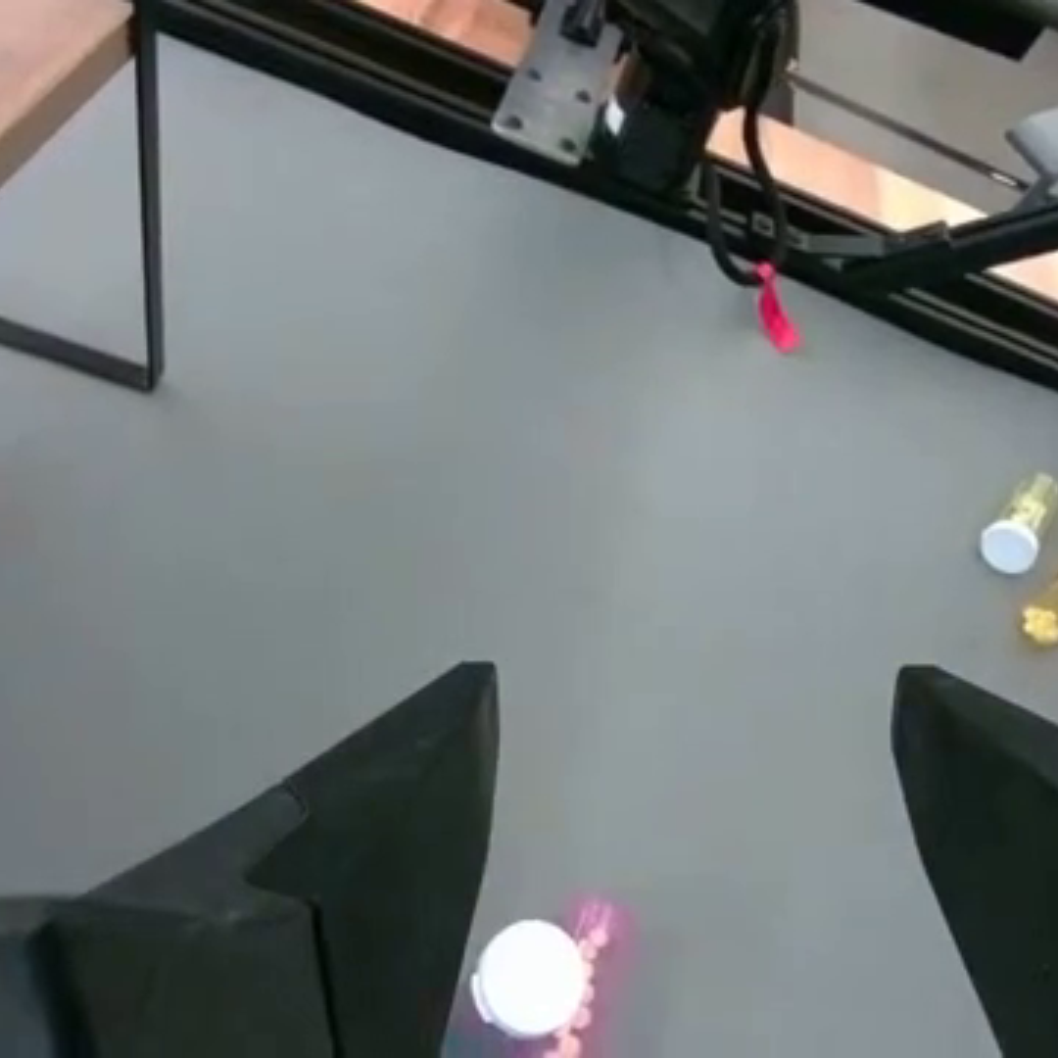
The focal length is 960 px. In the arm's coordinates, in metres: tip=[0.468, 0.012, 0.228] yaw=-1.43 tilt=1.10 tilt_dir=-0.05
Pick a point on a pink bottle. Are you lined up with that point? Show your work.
Pink bottle: at (539, 980)
Spot straight below the gripper: below the picture
Error right in the picture ~ 0.025 m
Error up in the picture ~ 0.013 m
Picture right, in the arm's axes = (cos(yaw), sin(yaw)) = (cos(-1.43), sin(-1.43)) = (0.140, -0.990)
Picture up, in the arm's axes = (-sin(yaw), cos(yaw)) = (0.990, 0.140)
Move = error right * picture right + error up * picture up = 0.025 * (0.140, -0.990) + 0.013 * (0.990, 0.140) = (0.016, -0.023) m
Goal = tip + move = (0.468, 0.012) + (0.016, -0.023) = (0.484, -0.011) m
Distance to move = sqrt(0.016**2 + (-0.023)**2) = 0.028 m
Lined up (within 0.02 m)? 0.028 >= 0.02, so no
